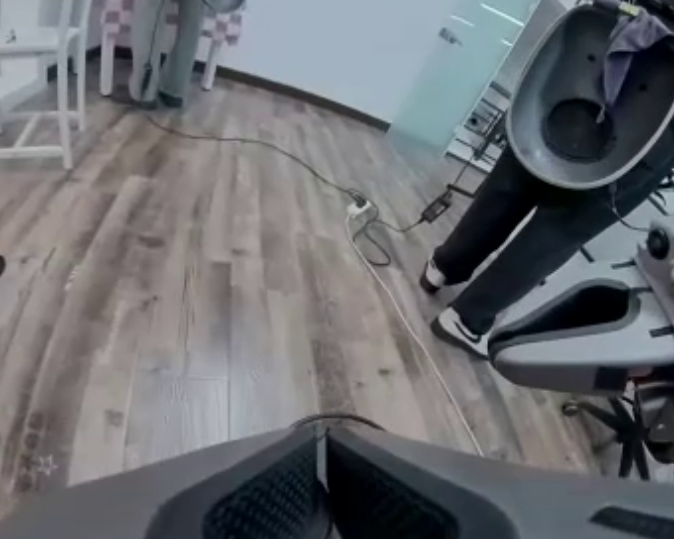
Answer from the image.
the camera and the point at (381, 325) more than 36 centimetres apart?
[A] Yes [B] No

[A]

The point at (498, 36) is how far from the camera?
[A] 214 centimetres [B] 446 centimetres

[A]

What distance separates the point at (64, 161) from the point at (129, 379)?
[A] 56 centimetres [B] 84 centimetres

[B]

What's the range from the camera to the point at (298, 30)?
[A] 398 centimetres [B] 797 centimetres [C] 198 centimetres

[C]

hey which is further back, the point at (302, 80) or the point at (64, 161)
[A] the point at (302, 80) [B] the point at (64, 161)

[A]

